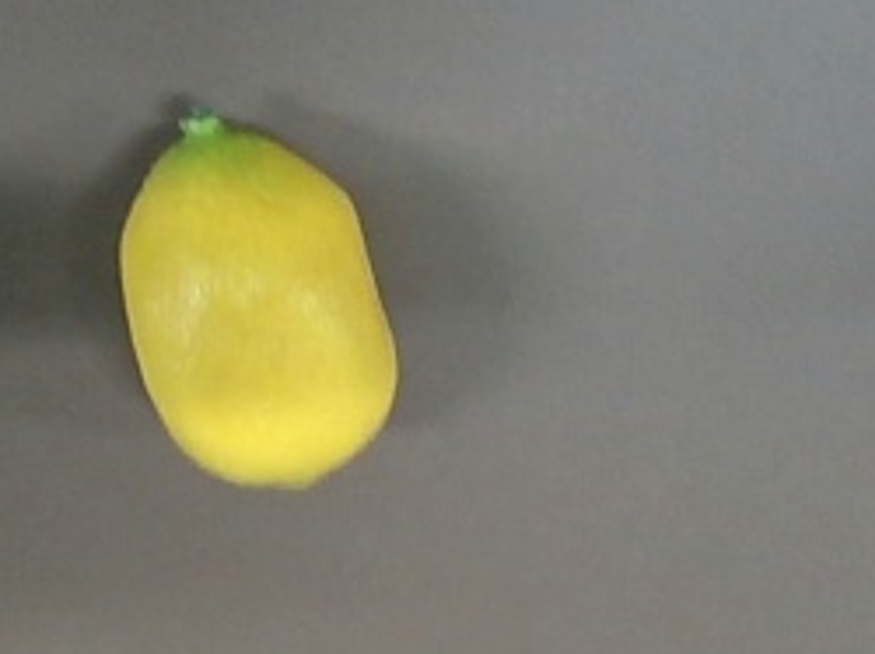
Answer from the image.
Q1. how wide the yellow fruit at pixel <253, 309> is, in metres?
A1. 0.056

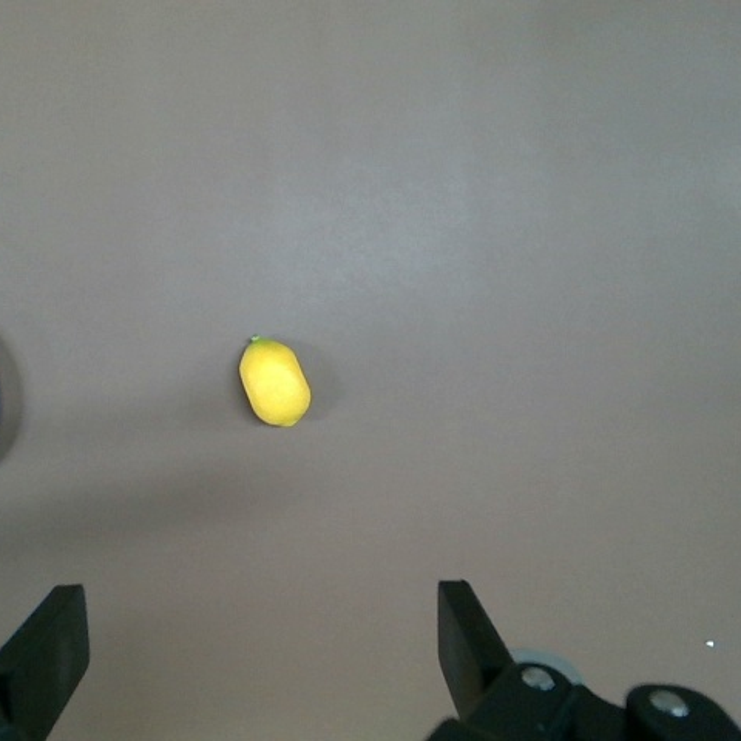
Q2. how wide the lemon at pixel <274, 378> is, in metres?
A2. 0.056

